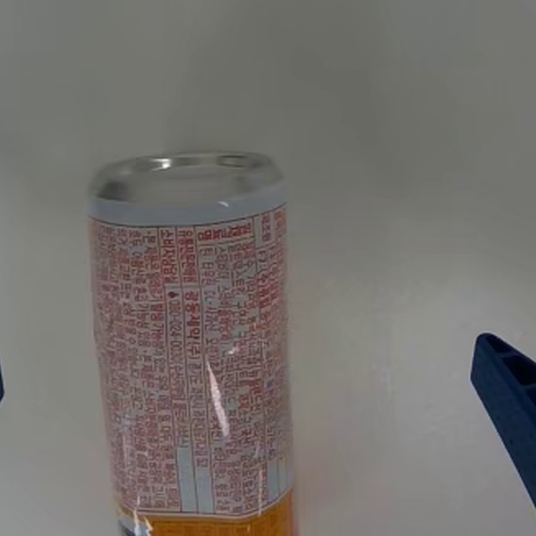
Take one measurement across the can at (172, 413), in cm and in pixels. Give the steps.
Real size ≈ 4.7 cm
Edges: (105, 416), (289, 409)
Size in the image = √((289 - 105)² + (416 - 409)²) = 184 px
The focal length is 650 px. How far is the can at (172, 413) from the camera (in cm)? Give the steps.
Depth = focal length · real size / size in the image = 650 · 4.7 / 184 = 16.6 cm
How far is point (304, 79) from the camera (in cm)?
18.4
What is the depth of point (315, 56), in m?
0.18
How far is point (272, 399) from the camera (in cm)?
16.1
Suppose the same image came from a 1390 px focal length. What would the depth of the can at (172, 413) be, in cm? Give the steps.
Depth = focal length · real size / size in the image = 1390 · 4.7 / 184 = 35.5 cm
